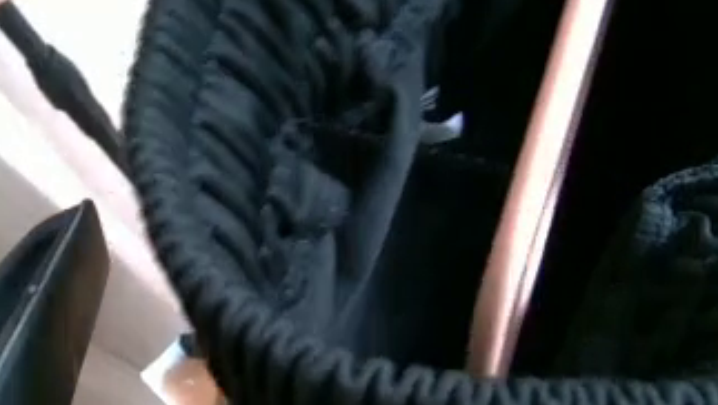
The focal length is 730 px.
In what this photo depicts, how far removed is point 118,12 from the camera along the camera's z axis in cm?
111.4

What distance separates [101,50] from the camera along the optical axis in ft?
3.369

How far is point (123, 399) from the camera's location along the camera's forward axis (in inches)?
43.24

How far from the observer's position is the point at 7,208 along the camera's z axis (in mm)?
826

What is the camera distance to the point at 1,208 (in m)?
0.817
